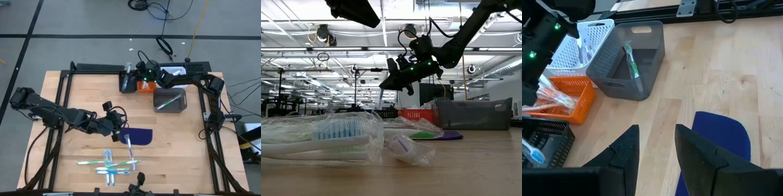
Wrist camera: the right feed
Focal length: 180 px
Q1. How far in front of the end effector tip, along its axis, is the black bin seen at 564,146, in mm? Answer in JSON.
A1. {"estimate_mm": 206}

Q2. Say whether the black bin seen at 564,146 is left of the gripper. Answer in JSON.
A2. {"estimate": true}

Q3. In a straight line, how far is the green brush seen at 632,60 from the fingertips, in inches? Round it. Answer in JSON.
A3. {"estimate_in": 15}

